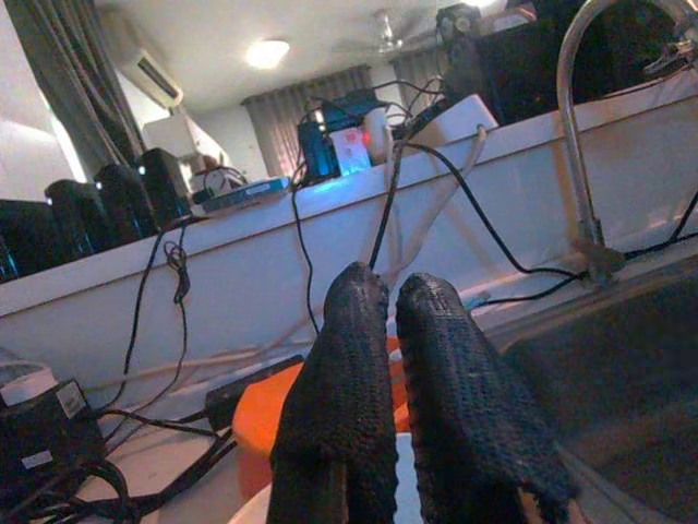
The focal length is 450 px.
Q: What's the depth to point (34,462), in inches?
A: 17.5 in
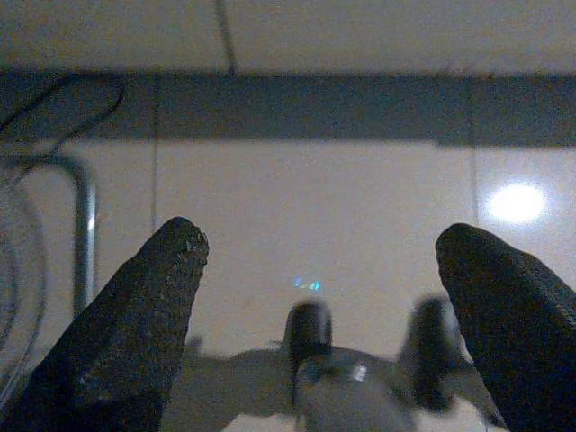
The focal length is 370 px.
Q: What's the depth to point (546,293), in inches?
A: 2.6 in
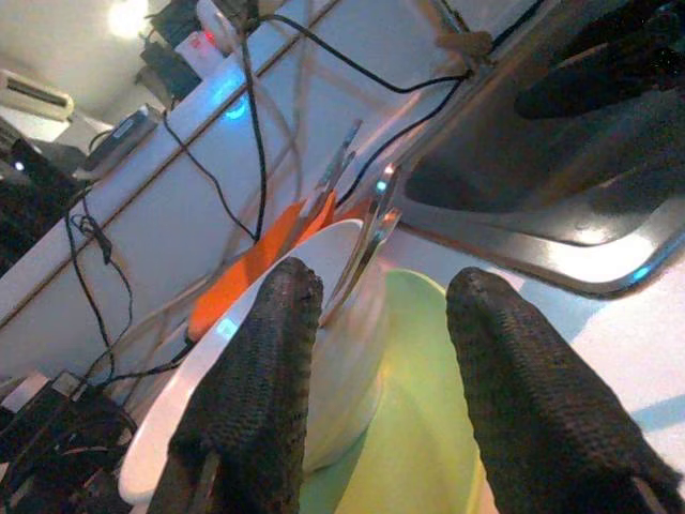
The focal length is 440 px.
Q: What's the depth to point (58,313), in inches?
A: 21.8 in
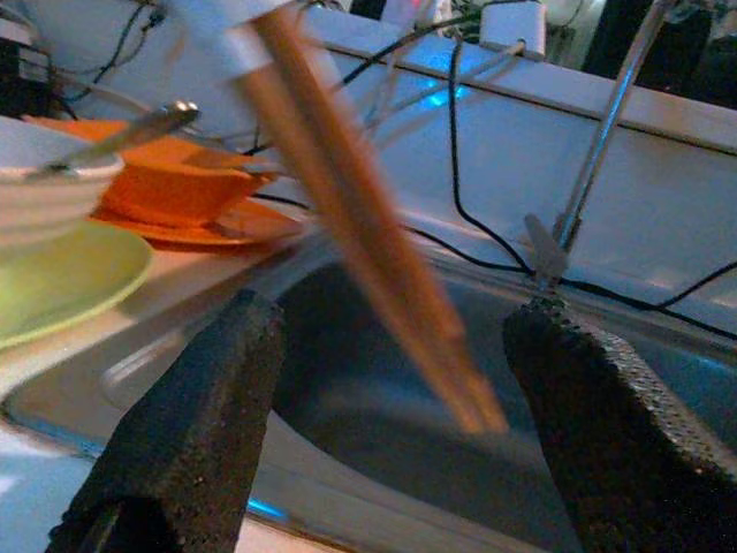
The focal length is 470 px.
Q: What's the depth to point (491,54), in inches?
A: 19.0 in
